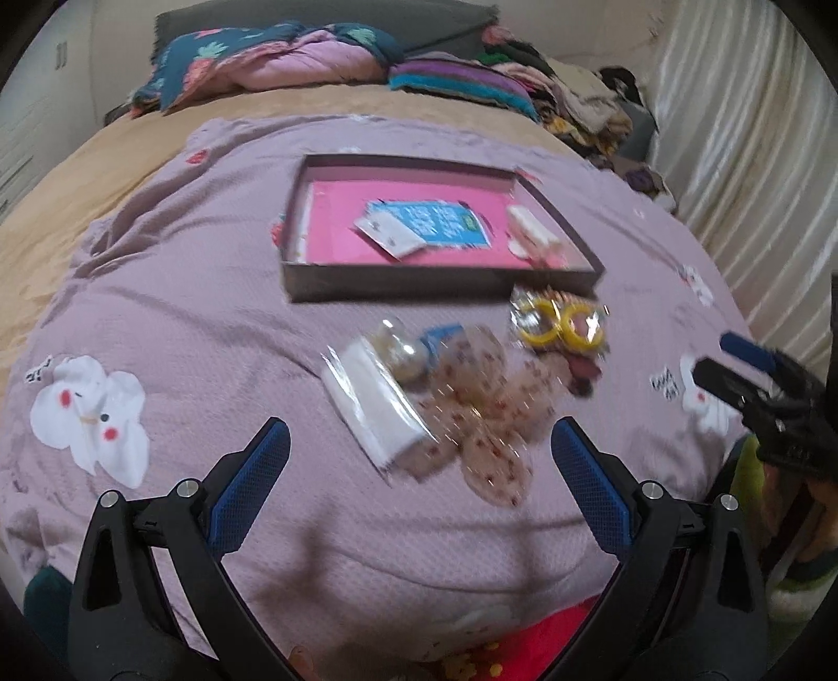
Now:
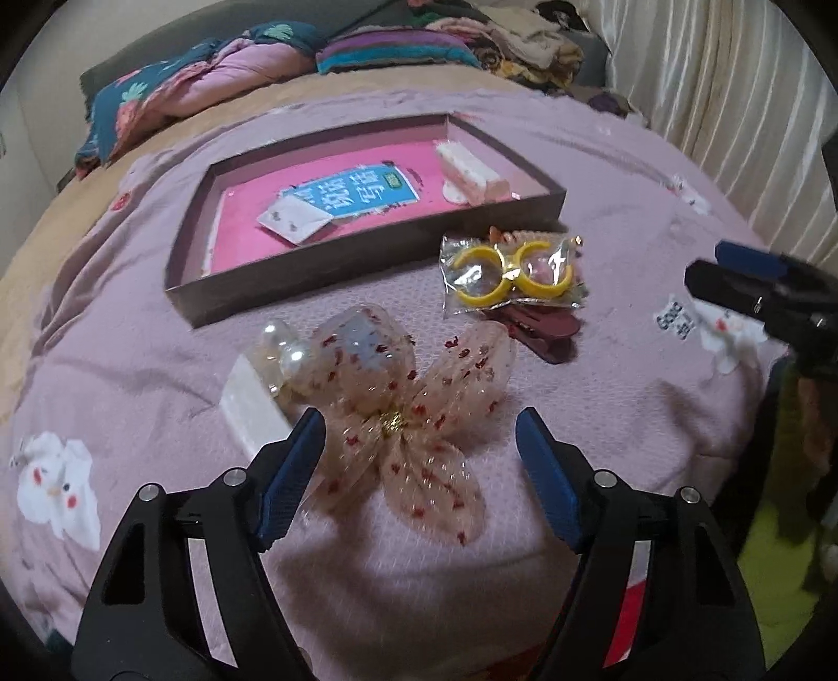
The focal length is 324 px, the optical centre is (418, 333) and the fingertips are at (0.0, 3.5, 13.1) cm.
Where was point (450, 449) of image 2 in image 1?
[516, 436]
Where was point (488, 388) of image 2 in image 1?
[549, 398]
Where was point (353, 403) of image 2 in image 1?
[458, 392]
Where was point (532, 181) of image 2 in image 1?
[582, 256]
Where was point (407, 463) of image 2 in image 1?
[485, 441]
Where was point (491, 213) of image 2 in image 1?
[547, 275]
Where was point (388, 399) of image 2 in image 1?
[481, 394]
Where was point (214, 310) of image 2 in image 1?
[318, 292]
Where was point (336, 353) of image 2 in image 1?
[458, 354]
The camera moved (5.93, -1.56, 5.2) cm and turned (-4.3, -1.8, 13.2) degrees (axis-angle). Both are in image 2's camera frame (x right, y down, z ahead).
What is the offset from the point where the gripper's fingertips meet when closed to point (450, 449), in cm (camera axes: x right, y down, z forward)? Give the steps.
In image 1: (516, 436)
Lens distortion: too large to triangulate
Depth by eye ≈ 12.5 cm
Right of the camera ≈ 1.3 cm
Down from the camera ≈ 4.7 cm
From the fingertips = (right, down, depth) − fingertips = (1.3, 4.7, 12.5) − (0.0, 3.5, 13.1) = (1.3, 1.2, -0.6) cm
Would closing now pinch that exact spot? maybe
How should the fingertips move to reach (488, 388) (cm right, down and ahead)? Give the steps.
In image 1: (549, 398)
Lens distortion: too large to triangulate
Depth by eye ≈ 12.1 cm
Right of the camera = (x − centre x) × depth / focal length = (488 − 418) × 12.1 / 324 = 2.6 cm
Down from the camera = (y − centre y) × depth / focal length = (388 − 333) × 12.1 / 324 = 2.1 cm
From the fingertips = (right, down, depth) − fingertips = (2.6, 2.1, 12.1) − (0.0, 3.5, 13.1) = (2.6, -1.4, -1.0) cm
Would closing now pinch that exact spot? maybe
